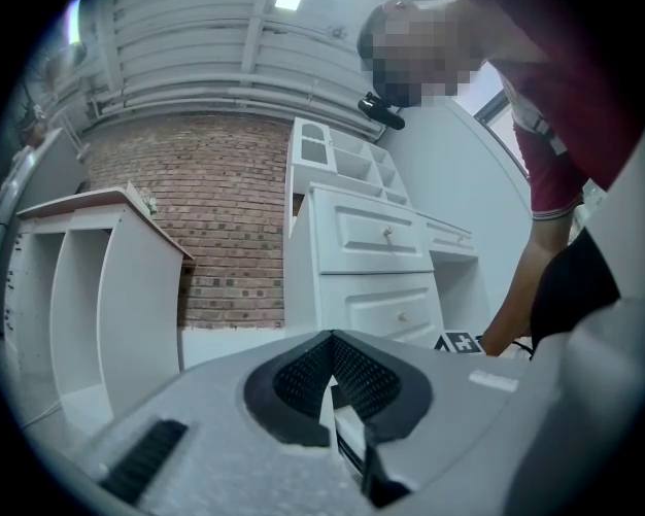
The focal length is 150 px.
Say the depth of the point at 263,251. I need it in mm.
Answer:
942 millimeters
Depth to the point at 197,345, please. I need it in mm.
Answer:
634 millimeters
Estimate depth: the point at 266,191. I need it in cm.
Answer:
108.6 centimeters
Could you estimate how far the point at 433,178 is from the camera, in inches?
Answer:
50.4 inches
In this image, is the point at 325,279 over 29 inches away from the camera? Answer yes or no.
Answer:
no
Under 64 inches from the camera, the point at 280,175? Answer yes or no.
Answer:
yes
